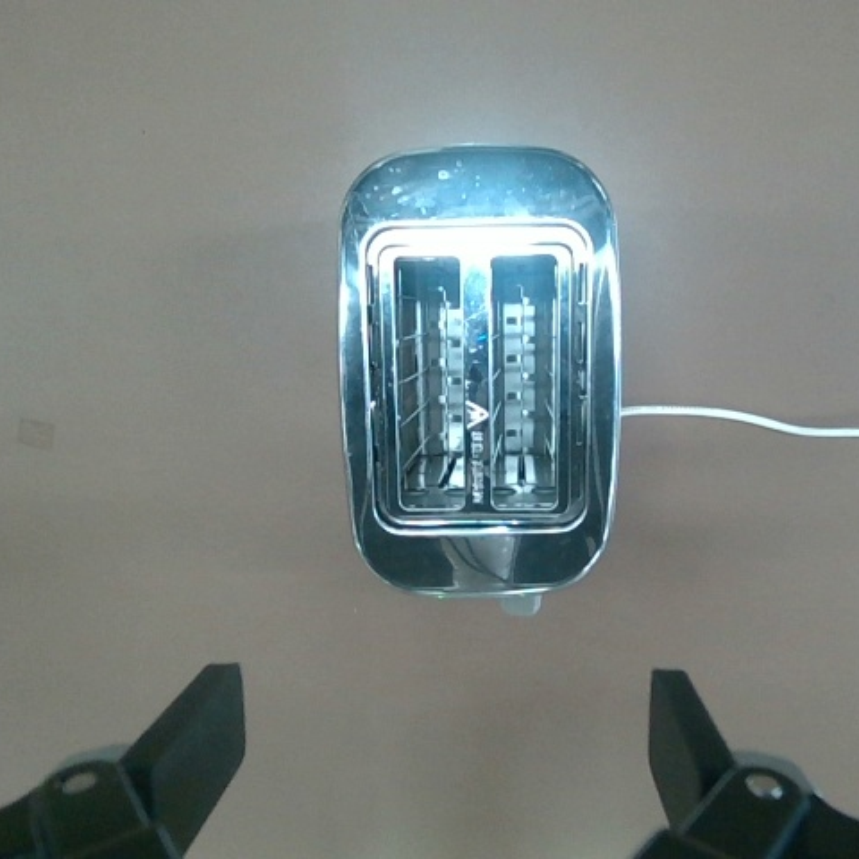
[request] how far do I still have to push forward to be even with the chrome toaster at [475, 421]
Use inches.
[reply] 8.8 in
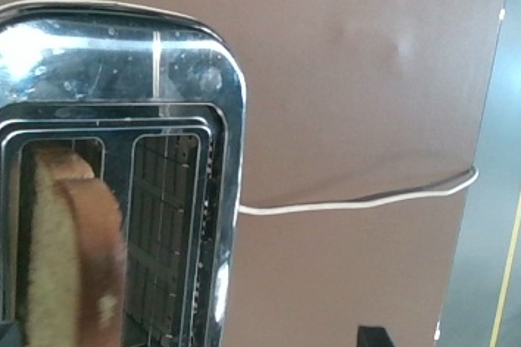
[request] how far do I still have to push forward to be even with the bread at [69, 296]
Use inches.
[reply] 2.2 in
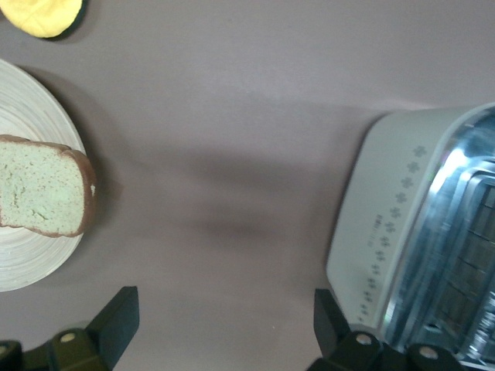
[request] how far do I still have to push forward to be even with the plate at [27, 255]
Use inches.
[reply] 9.1 in
